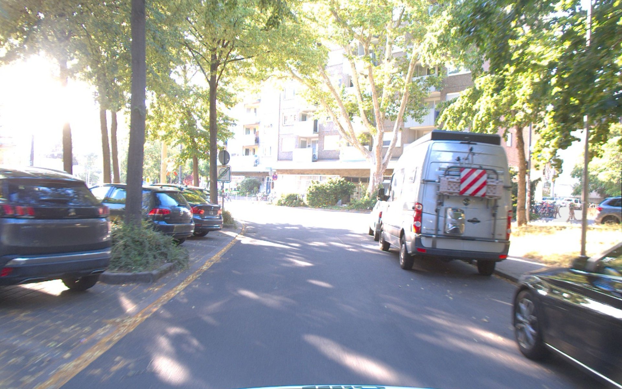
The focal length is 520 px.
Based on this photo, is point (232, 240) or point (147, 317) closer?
point (147, 317)

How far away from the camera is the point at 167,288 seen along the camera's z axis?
27.0 feet

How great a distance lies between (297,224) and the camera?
24.1 m

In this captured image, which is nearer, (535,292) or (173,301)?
(535,292)

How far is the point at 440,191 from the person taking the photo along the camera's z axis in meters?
10.0

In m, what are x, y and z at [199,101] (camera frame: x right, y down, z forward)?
(-7.00, -5.12, 31.35)

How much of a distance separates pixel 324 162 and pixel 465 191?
4241 cm

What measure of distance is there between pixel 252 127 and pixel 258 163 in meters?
6.27

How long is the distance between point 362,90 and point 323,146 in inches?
480

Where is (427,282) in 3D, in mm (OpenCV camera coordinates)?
(2039, 1586, 9601)

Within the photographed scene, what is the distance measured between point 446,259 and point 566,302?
21.5 feet

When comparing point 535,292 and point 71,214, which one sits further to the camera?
point 71,214

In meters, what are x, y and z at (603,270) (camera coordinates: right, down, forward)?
(2.35, 0.61, 4.28)

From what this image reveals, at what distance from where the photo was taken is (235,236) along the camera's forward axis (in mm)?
17303

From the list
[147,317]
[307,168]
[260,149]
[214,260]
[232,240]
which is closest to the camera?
[147,317]

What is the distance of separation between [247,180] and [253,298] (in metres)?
57.1

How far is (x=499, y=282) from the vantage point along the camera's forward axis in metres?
9.98

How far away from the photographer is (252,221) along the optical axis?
997 inches

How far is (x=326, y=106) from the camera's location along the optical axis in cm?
4115

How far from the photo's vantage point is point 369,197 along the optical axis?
129ft

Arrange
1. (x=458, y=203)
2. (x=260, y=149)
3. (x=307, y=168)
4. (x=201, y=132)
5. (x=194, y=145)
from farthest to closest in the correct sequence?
(x=260, y=149) > (x=307, y=168) > (x=194, y=145) > (x=201, y=132) > (x=458, y=203)

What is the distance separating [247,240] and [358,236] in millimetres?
4486

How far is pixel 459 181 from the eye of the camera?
989 cm
